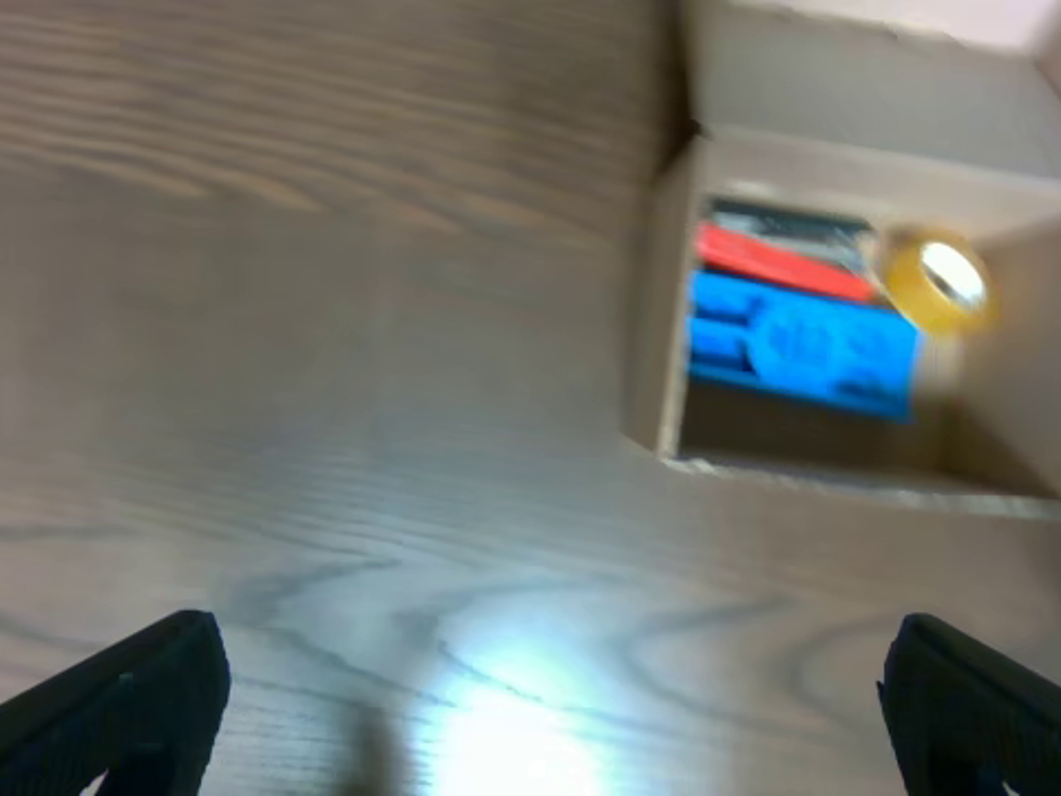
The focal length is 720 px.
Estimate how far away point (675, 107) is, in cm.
39.1
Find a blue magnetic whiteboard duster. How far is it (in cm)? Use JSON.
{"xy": [792, 343], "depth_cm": 37.1}
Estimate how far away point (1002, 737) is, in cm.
7.1
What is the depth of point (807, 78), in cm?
33.1
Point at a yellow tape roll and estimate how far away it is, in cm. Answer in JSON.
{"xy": [933, 273], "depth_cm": 37.9}
